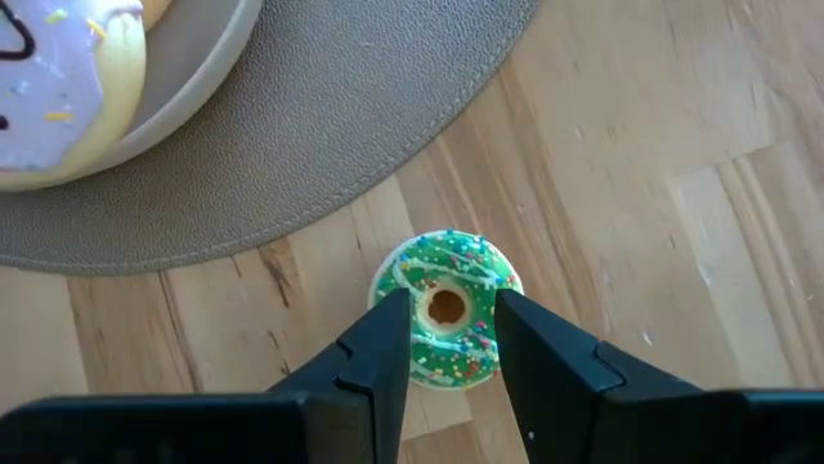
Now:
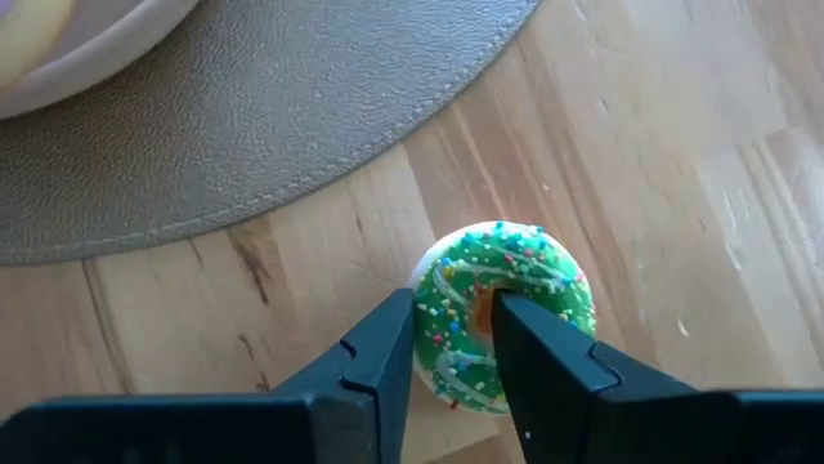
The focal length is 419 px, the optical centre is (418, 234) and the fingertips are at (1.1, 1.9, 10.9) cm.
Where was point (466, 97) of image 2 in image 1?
[450, 131]
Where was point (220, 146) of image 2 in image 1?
[251, 182]
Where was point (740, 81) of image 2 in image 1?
[724, 100]
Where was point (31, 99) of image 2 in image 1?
[120, 159]
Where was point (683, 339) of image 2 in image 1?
[647, 347]
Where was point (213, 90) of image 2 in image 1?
[245, 137]
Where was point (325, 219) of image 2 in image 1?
[331, 239]
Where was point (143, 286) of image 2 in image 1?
[200, 292]
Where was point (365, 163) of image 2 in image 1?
[363, 192]
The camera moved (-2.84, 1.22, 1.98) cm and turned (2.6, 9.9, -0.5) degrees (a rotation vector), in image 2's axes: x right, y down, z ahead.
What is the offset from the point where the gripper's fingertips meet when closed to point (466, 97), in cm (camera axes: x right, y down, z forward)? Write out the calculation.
In image 1: (450, 131)
Lens distortion: small
Without the rotation = (450, 131) rotated by (-2.6, -9.9, 0.5) degrees = (378, 151)
Parallax in x = 378 - 466 = -88 px
Pixels from centre = 378 - 418 = -40 px
Depth = (focal length × move right - pixels from centre × move ahead) / parallax = (419 × (-2.84) - (-40) × 1.98) / (-88) = (-1189.96 - (-79.2)) / (-88) = -1110.76 / (-88) = 12.6 cm
Right of the camera = (x - centre x) × depth / focal length = (466 - 418) × 12.6 / 419 = 1.4 cm
Down from the camera = (y - centre y) × depth / focal length = (97 - 234) × 12.6 / 419 = -4.1 cm
Offset = (right, down, depth) - fingertips = (1.4, -4.1, 12.6) - (1.1, 1.9, 10.9) = (0.3, -6.0, 1.7) cm
Between the fingers? no
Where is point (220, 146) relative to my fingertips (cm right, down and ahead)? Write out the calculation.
In image 1: (251, 182)
Lens distortion: small
Without the rotation = (251, 182) rotated by (-2.6, -9.9, 0.5) degrees = (161, 196)
Parallax in x = 161 - 220 = -59 px
Pixels from centre = 161 - 418 = -257 px
Depth = (focal length × move right - pixels from centre × move ahead) / parallax = (419 × (-2.84) - (-257) × 1.98) / (-59) = (-1189.96 - (-508.86)) / (-59) = -681.1 / (-59) = 11.5 cm
Right of the camera = (x - centre x) × depth / focal length = (220 - 418) × 11.5 / 419 = -5.4 cm
Down from the camera = (y - centre y) × depth / focal length = (146 - 234) × 11.5 / 419 = -2.4 cm
Offset = (right, down, depth) - fingertips = (-5.4, -2.4, 11.5) - (1.1, 1.9, 10.9) = (-6.5, -4.3, 0.6) cm
Between the fingers? no
